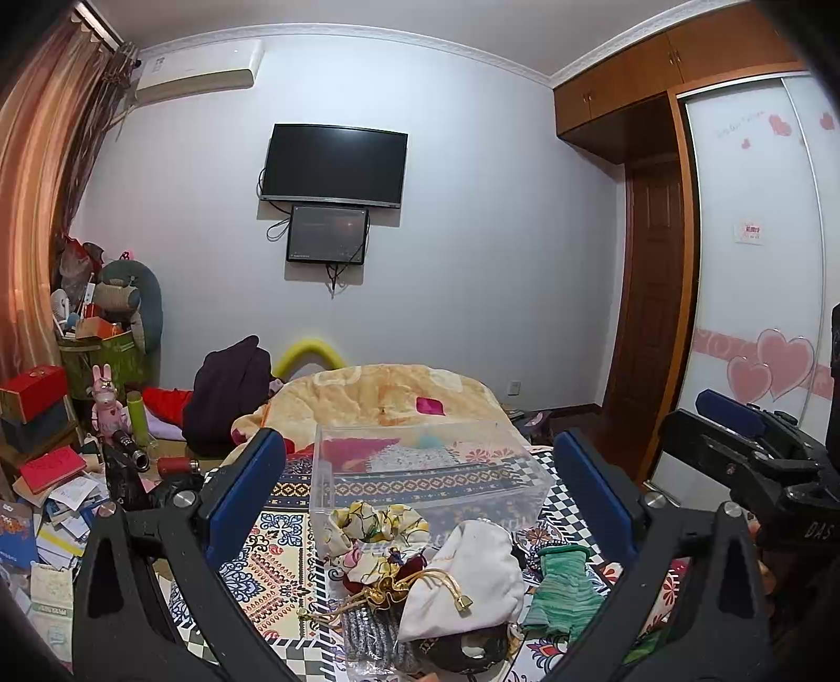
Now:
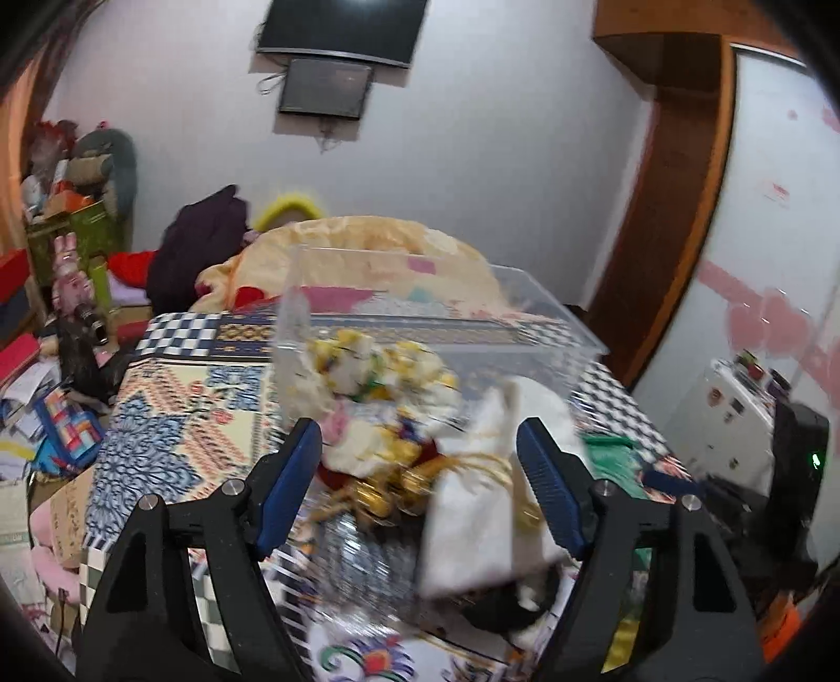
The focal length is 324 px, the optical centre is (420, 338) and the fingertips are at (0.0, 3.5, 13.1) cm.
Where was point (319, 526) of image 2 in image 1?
[345, 614]
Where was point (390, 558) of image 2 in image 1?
[389, 630]
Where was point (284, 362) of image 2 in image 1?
[318, 520]
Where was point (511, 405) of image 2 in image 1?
[462, 539]
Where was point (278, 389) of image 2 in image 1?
[314, 532]
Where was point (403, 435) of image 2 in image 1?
[392, 560]
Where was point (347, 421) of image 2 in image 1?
[360, 554]
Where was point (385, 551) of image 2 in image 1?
[386, 626]
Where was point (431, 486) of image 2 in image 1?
[409, 587]
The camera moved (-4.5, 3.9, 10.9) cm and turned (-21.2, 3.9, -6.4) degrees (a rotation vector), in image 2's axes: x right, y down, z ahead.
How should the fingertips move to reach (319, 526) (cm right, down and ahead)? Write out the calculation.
Same point in image 1: (345, 614)
Lens distortion: too large to triangulate
Estimated depth ≈ 14.3 cm
Right of the camera ≈ -5.3 cm
Down from the camera ≈ 9.8 cm
Offset = (right, down, depth) - fingertips = (-5.3, 9.8, 14.3) - (0.0, 3.5, 13.1) = (-5.3, 6.3, 1.2) cm
Is that point where the fingertips would close? no
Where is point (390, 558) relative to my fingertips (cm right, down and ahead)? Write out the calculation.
Same point in image 1: (389, 630)
Lens distortion: too large to triangulate
Estimated depth ≈ 12.9 cm
Right of the camera ≈ -1.5 cm
Down from the camera ≈ 10.6 cm
Offset = (right, down, depth) - fingertips = (-1.5, 10.6, 12.9) - (0.0, 3.5, 13.1) = (-1.5, 7.1, -0.2) cm
Is that point where the fingertips would close? no
